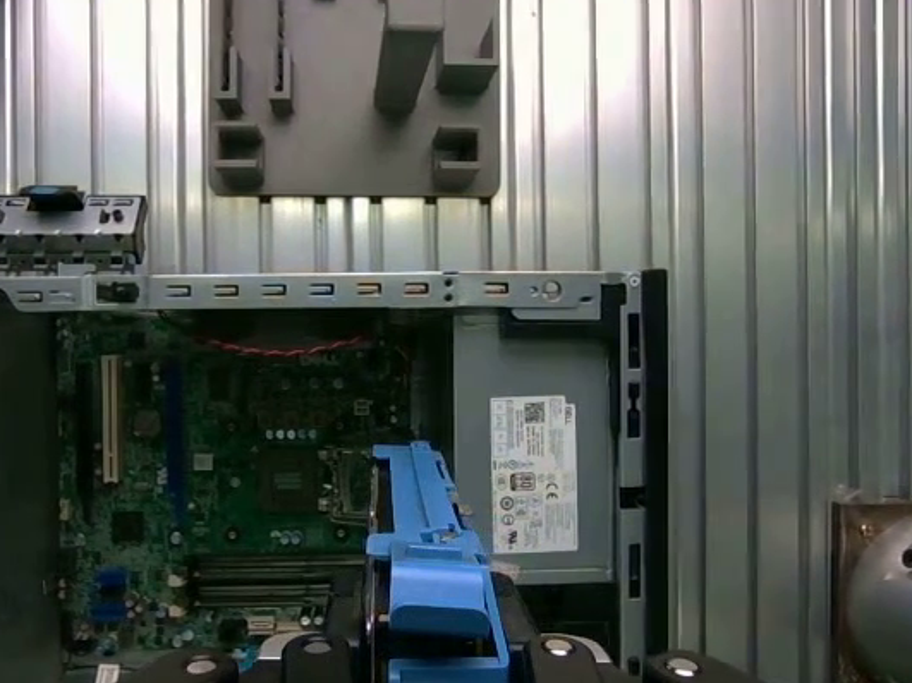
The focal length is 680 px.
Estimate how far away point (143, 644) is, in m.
0.465
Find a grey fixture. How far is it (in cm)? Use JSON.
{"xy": [351, 78], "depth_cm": 47.8}
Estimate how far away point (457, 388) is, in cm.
33.3
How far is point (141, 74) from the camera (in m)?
0.480
